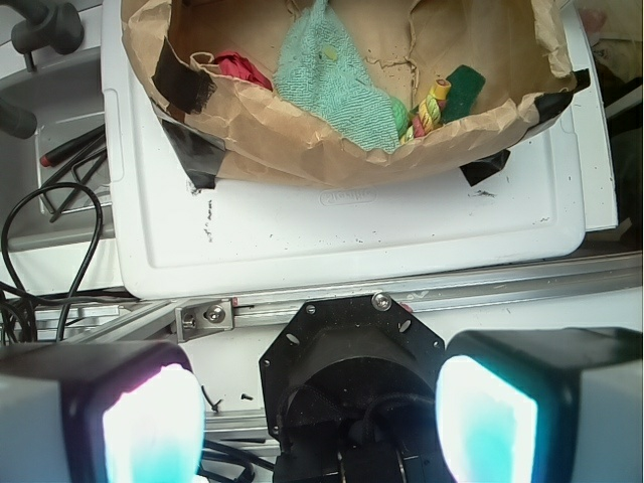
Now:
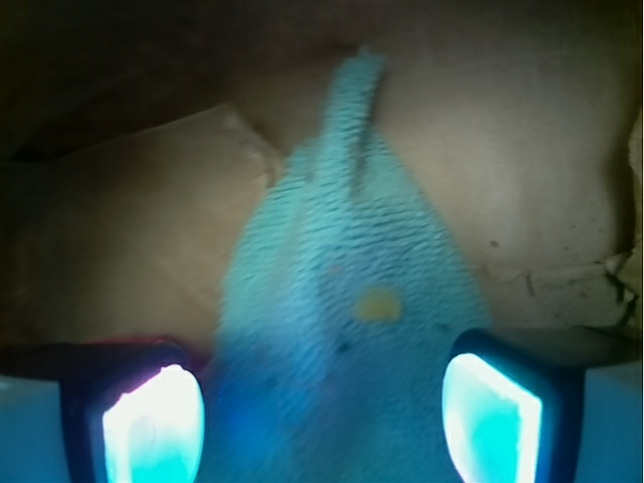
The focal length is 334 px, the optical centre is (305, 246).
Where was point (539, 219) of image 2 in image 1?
[385, 44]
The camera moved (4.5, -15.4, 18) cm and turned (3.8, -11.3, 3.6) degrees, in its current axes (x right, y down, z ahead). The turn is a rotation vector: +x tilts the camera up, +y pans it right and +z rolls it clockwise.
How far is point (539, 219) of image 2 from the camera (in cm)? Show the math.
In image 1: (385, 44)
Lens distortion: too large to triangulate
Depth ~ 9.2 cm
